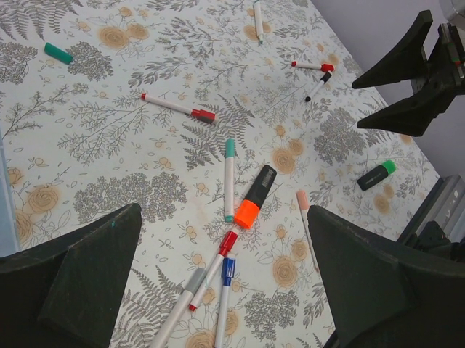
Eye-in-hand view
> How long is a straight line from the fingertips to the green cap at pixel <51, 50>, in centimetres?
about 34.8 centimetres
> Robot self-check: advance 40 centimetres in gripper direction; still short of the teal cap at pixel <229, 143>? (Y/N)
N
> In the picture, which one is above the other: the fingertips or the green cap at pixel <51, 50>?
the green cap at pixel <51, 50>
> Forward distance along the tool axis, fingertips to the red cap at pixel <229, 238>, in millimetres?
about 88 millimetres
